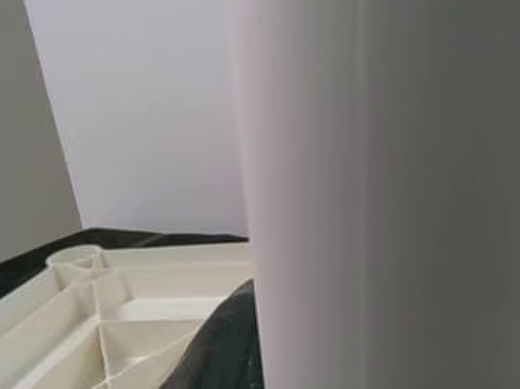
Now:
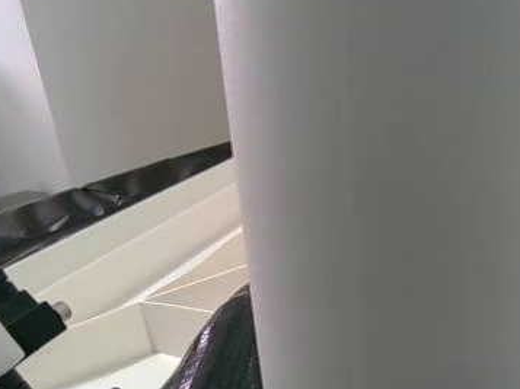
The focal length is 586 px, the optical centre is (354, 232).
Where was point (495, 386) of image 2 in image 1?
out of view
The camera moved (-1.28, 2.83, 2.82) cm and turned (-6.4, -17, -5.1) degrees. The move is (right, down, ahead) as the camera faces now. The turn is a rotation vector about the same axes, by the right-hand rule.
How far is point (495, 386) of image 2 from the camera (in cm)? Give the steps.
Same point in image 1: out of view, so can't triangulate
Estimated depth ≈ 5.4 cm
